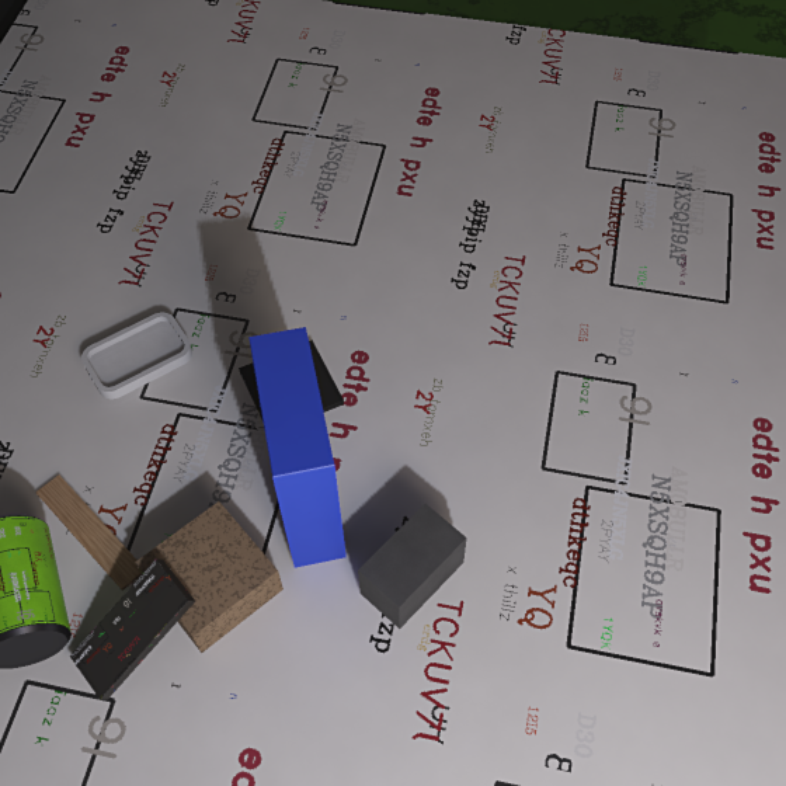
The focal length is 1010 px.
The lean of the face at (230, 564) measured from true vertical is 90°.
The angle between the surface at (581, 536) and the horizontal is 0°.
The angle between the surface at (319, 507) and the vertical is 0°.
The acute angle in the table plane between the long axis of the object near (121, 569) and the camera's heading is 44°.
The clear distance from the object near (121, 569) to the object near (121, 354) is 0.09 metres.
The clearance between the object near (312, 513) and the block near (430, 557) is 0.03 metres.
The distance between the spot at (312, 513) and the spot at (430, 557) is 0.11 metres.
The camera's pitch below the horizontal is 58°.
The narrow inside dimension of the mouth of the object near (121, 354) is 0.05 metres.
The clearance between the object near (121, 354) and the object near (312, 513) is 0.13 metres.
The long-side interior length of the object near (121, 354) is 0.09 metres.
